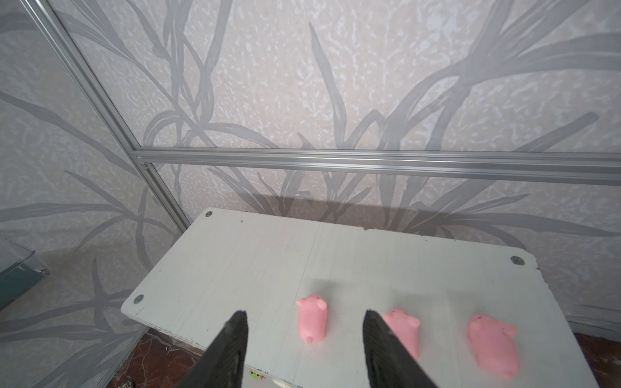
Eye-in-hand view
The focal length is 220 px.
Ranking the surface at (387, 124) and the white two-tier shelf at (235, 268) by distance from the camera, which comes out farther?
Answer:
The surface at (387, 124) is further away.
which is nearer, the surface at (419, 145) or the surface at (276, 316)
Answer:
The surface at (276, 316) is closest.
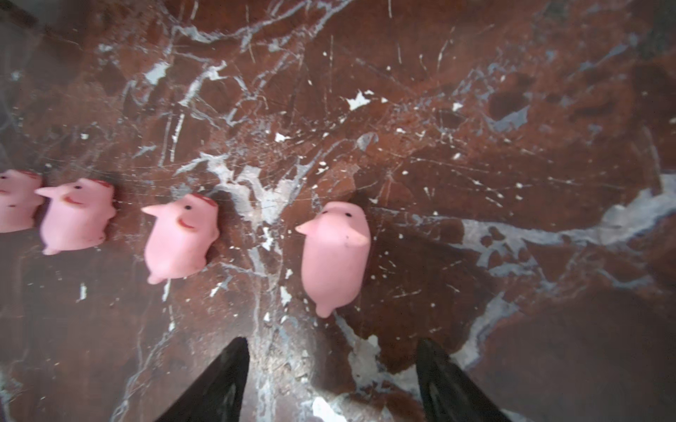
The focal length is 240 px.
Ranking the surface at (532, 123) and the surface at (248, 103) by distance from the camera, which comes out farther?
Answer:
The surface at (248, 103) is further away.
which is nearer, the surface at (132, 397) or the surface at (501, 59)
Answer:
The surface at (501, 59) is closest.
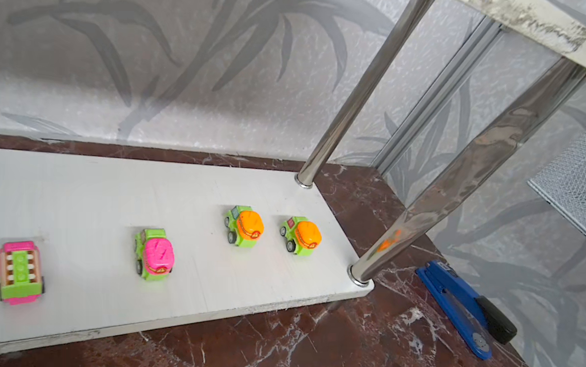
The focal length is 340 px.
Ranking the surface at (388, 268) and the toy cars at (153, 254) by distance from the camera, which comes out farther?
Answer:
The surface at (388, 268) is further away.
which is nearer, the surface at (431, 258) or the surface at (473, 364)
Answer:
The surface at (473, 364) is closest.
